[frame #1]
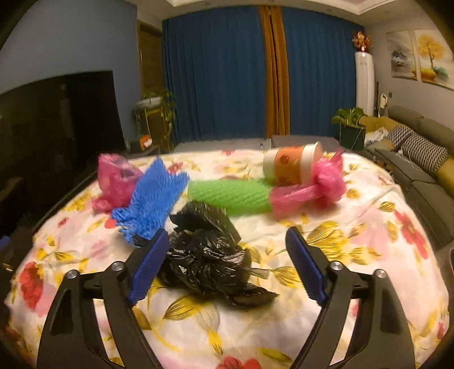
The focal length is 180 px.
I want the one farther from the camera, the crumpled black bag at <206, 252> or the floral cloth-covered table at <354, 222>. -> That's the floral cloth-covered table.
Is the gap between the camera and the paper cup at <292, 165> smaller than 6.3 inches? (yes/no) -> No
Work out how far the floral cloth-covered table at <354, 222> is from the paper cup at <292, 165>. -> I get 4.3 inches.
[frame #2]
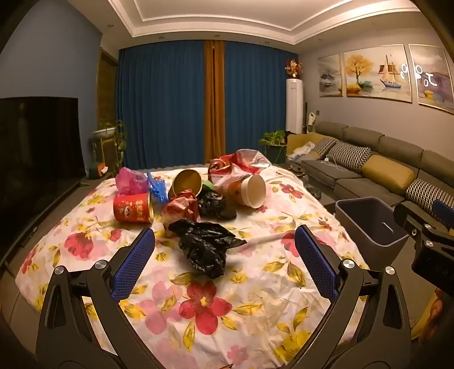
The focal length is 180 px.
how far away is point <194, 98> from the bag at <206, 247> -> They're about 122.8 inches apart.
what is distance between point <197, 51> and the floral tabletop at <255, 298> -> 138.8 inches
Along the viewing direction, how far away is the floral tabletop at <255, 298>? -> Looks like 7.5 inches.
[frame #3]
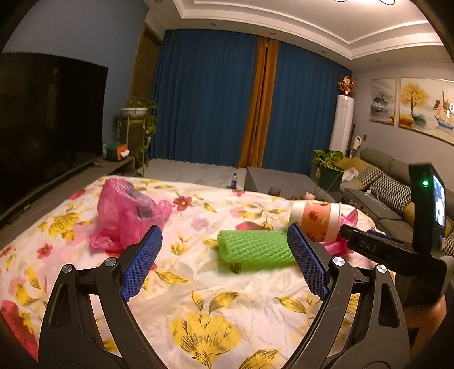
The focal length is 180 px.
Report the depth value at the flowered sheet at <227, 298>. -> About 6.0 inches from the camera.
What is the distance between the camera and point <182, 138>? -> 111.4 inches from the camera.
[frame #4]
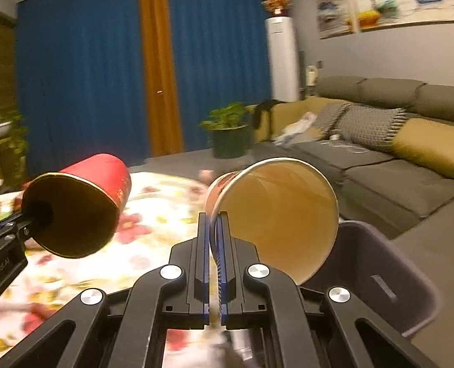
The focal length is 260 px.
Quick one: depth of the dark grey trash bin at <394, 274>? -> Around 11.5 inches.
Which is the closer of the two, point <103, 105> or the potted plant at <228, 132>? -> The potted plant at <228, 132> is closer.
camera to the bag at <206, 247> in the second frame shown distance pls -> 8.6 inches from the camera.
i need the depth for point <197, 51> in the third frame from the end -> Its depth is about 100.0 inches.
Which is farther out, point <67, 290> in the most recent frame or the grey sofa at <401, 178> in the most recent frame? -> Farther: the grey sofa at <401, 178> in the most recent frame
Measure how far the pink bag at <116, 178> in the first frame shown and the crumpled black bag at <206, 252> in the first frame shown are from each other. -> Just about 7.2 inches.
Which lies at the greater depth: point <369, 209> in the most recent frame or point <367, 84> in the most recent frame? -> Point <367, 84> in the most recent frame sits farther back.
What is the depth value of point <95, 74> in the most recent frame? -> That's 101.6 inches.
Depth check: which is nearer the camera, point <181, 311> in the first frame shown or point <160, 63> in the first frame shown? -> Point <181, 311> in the first frame shown sits closer.
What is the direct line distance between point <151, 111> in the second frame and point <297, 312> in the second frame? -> My estimate is 129.6 inches.
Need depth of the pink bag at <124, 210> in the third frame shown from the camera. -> Its depth is about 6.6 inches.
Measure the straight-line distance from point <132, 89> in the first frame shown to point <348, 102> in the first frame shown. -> approx 129.9 inches
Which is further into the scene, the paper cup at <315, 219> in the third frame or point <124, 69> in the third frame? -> It's point <124, 69> in the third frame.
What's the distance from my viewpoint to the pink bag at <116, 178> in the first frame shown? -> Close to 8.7 inches.
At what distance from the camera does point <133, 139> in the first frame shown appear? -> 61.0 inches or so.
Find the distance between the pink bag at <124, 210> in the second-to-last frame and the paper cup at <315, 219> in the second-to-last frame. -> Around 9.9 inches.
